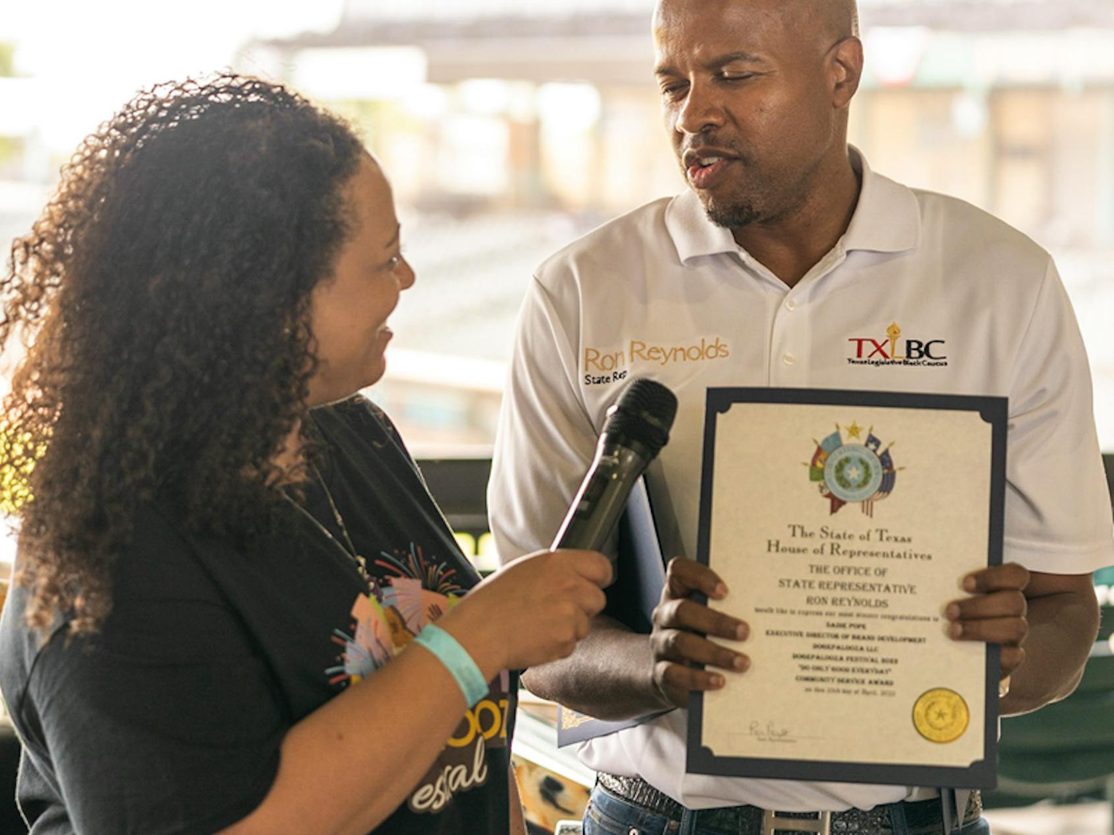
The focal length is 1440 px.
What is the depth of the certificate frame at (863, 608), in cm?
130.2
